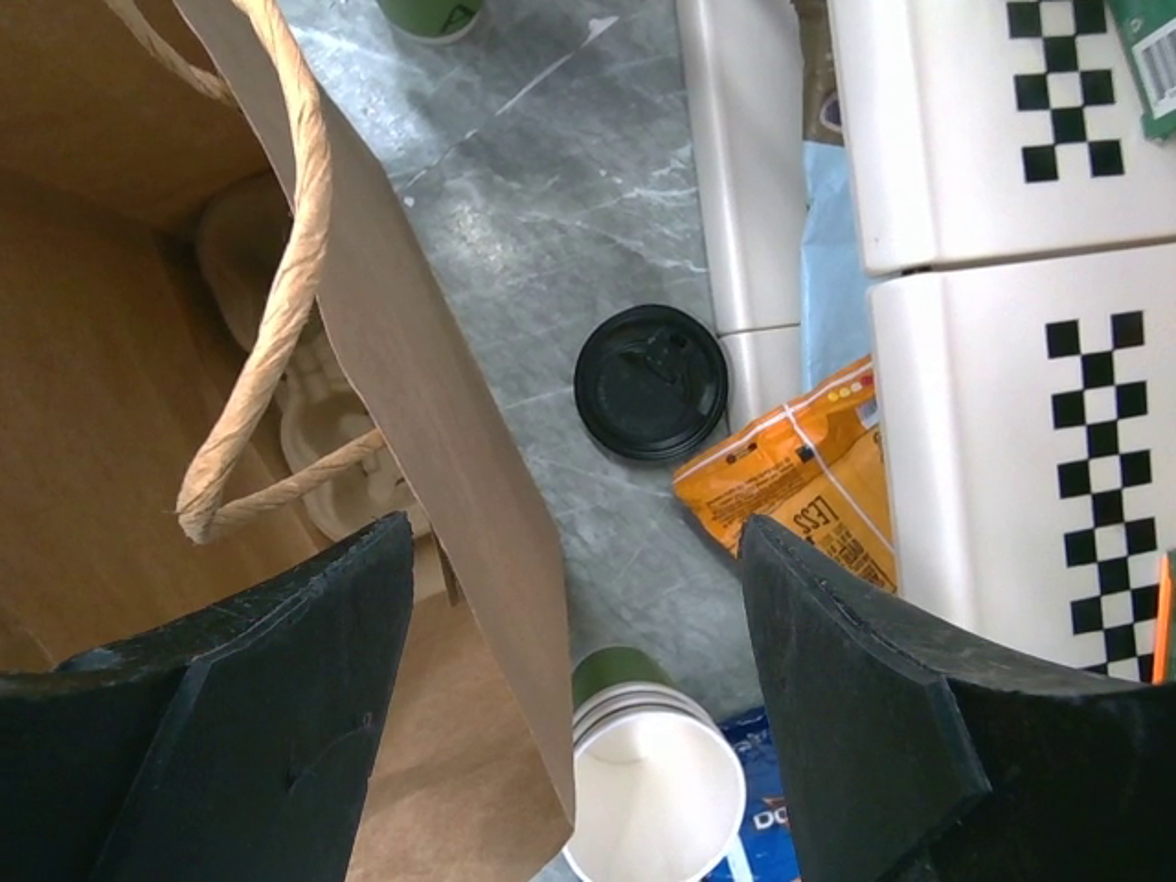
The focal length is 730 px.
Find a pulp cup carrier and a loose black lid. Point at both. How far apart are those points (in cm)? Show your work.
Pulp cup carrier: pixel (313, 423), depth ≈ 41.0 cm
Loose black lid: pixel (651, 383), depth ≈ 44.1 cm
Difference across the image ≈ 19.6 cm
Depth difference = 44.1 - 41.0 = 3.1 cm
Straight-line distance = √(difference across the image² + depth difference²) = √(19.6² + 3.1²) = 19.8 cm
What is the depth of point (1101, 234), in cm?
24.6
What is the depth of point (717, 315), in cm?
45.3
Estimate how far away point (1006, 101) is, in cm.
24.1
